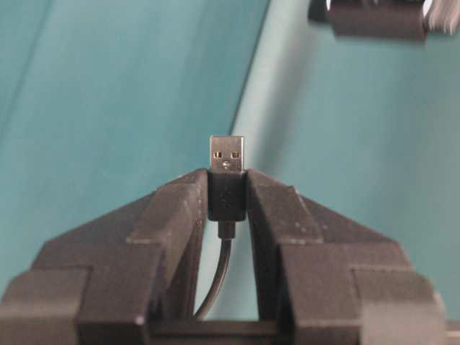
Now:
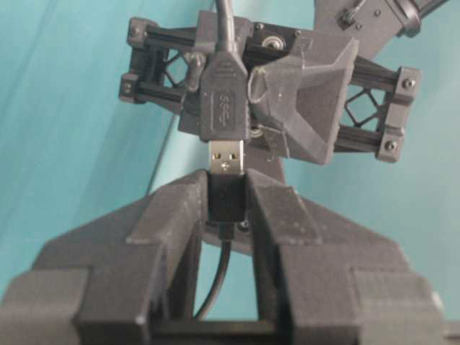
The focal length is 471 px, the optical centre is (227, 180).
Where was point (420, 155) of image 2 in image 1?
out of view
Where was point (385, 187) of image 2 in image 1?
out of view
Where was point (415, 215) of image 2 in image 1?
out of view
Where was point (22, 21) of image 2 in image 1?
out of view
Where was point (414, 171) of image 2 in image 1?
out of view
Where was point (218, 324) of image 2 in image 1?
on the gripper
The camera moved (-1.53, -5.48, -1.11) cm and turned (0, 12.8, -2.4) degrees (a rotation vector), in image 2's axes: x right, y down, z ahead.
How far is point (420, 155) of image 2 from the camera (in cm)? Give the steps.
Match in image 1: out of view, so can't triangulate
Depth ≈ 61.1 cm
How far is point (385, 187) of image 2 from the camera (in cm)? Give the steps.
Match in image 1: out of view, so can't triangulate
Depth ≈ 63.2 cm
